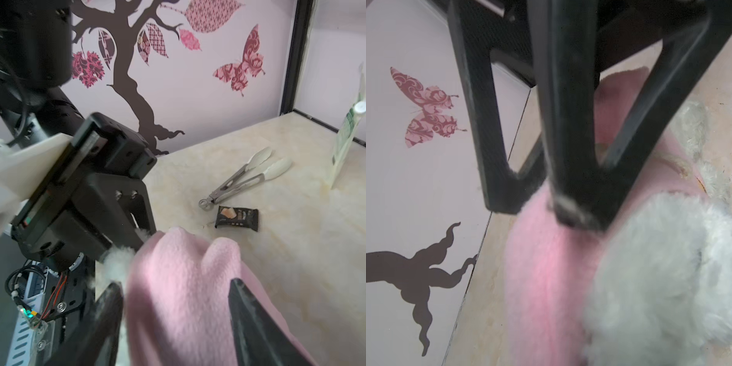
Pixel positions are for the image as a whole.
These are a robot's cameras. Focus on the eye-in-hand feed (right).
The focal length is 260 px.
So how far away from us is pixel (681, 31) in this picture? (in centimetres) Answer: Approximately 6.9 centimetres.
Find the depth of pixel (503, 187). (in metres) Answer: 0.111 metres, roughly.
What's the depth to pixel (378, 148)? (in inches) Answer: 26.2 inches from the camera.
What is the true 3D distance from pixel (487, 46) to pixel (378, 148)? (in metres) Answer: 0.639 metres
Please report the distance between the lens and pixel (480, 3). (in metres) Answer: Roughly 0.111 metres.
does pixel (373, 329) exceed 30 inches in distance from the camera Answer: No.
